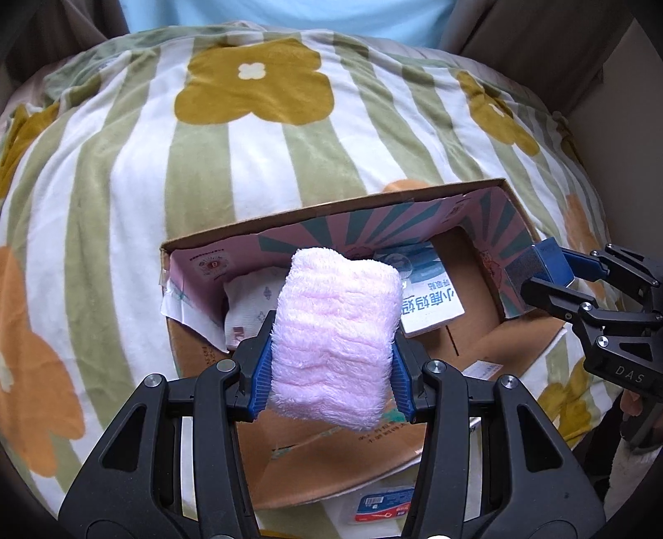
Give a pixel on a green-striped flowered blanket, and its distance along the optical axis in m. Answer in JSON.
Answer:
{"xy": [207, 145], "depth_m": 0.247}

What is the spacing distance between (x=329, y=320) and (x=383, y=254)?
15.6 cm

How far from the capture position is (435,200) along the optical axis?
0.633 ft

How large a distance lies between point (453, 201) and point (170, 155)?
0.290 metres

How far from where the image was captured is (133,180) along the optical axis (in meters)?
0.192

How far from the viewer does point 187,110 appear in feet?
0.890

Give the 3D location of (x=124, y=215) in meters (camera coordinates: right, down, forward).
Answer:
(-0.200, -0.036, 0.183)

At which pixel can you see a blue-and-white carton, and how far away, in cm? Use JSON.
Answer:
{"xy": [431, 290], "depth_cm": 22.1}

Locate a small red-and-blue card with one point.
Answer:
[381, 506]

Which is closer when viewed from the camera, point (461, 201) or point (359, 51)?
point (461, 201)

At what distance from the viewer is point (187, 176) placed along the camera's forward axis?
0.217 m

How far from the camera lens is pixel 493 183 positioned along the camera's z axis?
0.215 meters

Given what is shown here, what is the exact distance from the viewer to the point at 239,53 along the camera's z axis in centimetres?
31.9

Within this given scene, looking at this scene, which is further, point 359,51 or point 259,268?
point 359,51

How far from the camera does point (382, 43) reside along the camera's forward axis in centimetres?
50.2

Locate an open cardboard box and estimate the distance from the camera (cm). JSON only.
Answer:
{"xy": [332, 216], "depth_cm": 17.0}

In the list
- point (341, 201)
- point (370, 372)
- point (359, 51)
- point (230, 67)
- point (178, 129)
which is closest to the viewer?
point (370, 372)

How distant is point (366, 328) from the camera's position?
9.3cm

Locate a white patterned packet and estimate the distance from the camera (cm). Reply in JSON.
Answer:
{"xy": [249, 303], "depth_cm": 18.2}

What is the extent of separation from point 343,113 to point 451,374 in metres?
0.352

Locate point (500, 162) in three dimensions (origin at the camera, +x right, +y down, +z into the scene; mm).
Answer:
(325, -174, 392)

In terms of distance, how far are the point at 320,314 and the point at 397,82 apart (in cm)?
49.8

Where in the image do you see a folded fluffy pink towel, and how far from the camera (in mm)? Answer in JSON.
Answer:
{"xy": [336, 336], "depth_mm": 91}
